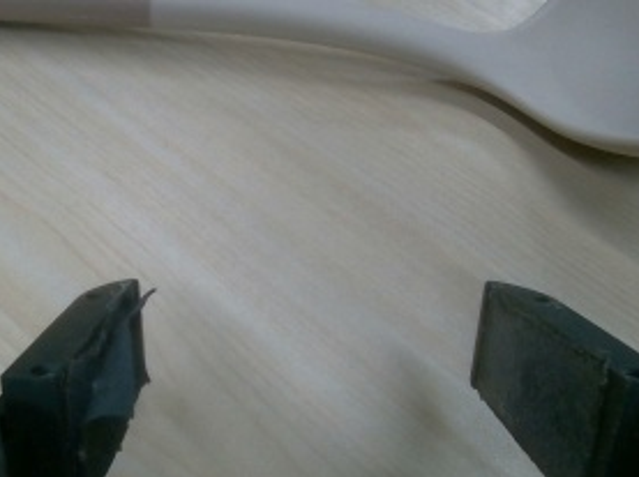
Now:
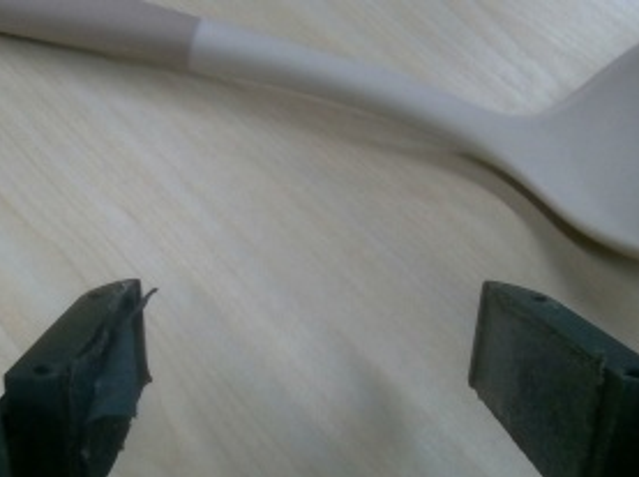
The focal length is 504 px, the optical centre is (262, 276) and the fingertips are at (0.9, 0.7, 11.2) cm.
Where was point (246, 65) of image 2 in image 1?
[209, 17]
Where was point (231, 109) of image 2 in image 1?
[200, 64]
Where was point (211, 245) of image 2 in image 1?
[195, 197]
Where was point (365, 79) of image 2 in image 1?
[331, 16]
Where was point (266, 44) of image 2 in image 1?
out of view
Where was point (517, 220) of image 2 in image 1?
[504, 136]
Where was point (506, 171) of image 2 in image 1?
[486, 90]
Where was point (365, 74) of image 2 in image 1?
[330, 11]
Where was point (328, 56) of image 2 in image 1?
out of view
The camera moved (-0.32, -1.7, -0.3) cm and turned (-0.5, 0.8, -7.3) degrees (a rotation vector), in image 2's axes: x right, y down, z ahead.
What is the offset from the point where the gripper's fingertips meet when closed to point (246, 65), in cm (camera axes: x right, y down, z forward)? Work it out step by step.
Same point in image 1: (209, 17)
Lens distortion: small
With the camera's turn undone = (209, 17) rotated by (0.5, -0.8, 7.3) degrees = (235, 6)
Shift in y = 6 - 65 = -59 px
Pixels from centre = 6 - 276 = -270 px
Depth = (focal length * move down - pixels from centre * move ahead) / shift = (504 * (-1.7) - (-270) * (-0.3)) / (-59) = (-856.8 - 81) / (-59) = -937.8 / (-59) = 15.9 cm
Right of the camera = (x - centre x) * depth / focal length = (246 - 262) * 15.9 / 504 = -0.5 cm
Down from the camera = (y - centre y) * depth / focal length = (65 - 276) * 15.9 / 504 = -6.7 cm
Offset = (right, down, depth) - fingertips = (-0.5, -6.7, 15.9) - (0.9, 0.7, 11.2) = (-1.4, -7.4, 4.7) cm
Between the fingers? no
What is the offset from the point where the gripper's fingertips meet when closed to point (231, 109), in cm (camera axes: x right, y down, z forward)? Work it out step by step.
Same point in image 1: (200, 64)
Lens distortion: small
With the camera's turn undone = (200, 64) rotated by (0.5, -0.8, 7.3) degrees = (221, 52)
Shift in y = 52 - 109 = -57 px
Pixels from centre = 52 - 276 = -224 px
Depth = (focal length * move down - pixels from centre * move ahead) / shift = (504 * (-1.7) - (-224) * (-0.3)) / (-57) = (-856.8 - 67.2) / (-57) = -924 / (-57) = 16.2 cm
Right of the camera = (x - centre x) * depth / focal length = (231 - 262) * 16.2 / 504 = -1.0 cm
Down from the camera = (y - centre y) * depth / focal length = (109 - 276) * 16.2 / 504 = -5.4 cm
Offset = (right, down, depth) - fingertips = (-1.0, -5.4, 16.2) - (0.9, 0.7, 11.2) = (-1.9, -6.1, 5.0) cm
Between the fingers? no
